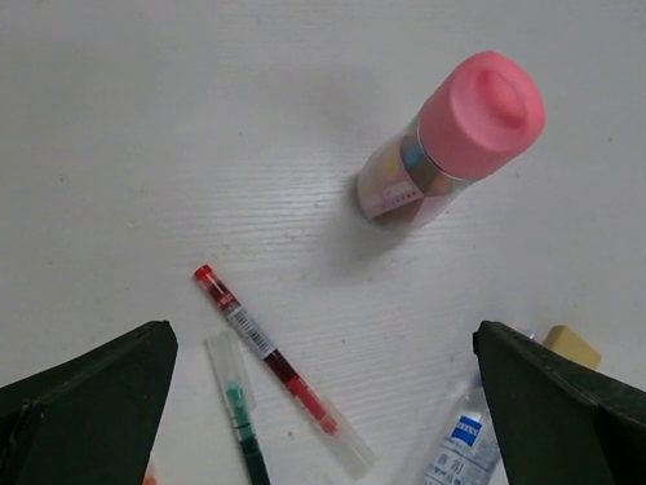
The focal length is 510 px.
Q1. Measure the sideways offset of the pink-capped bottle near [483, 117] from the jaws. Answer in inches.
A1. right by 2.2 inches

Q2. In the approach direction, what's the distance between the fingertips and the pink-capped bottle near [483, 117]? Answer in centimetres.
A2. 7.9 centimetres

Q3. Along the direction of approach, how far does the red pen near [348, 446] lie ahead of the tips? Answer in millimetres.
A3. 20 millimetres

